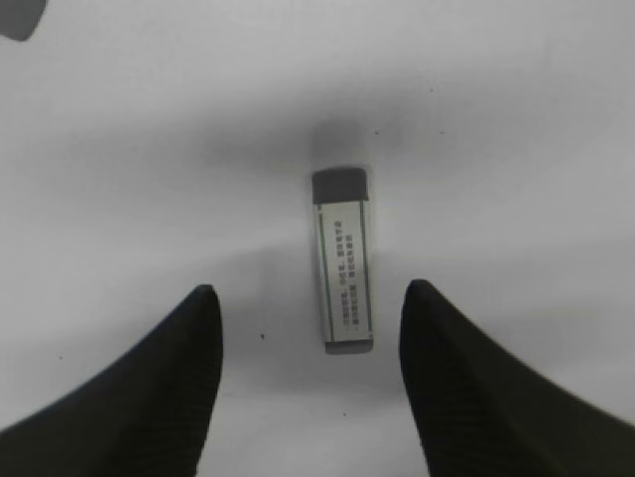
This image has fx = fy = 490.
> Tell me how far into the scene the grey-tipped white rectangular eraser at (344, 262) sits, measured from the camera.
14.5 cm.
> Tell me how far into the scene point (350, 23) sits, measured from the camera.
13.3 cm.
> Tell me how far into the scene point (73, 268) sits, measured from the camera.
15.5 cm.
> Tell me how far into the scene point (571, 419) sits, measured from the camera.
6.7 cm.
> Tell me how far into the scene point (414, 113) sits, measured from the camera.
14.1 cm.
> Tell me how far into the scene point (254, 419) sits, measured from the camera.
17.6 cm.
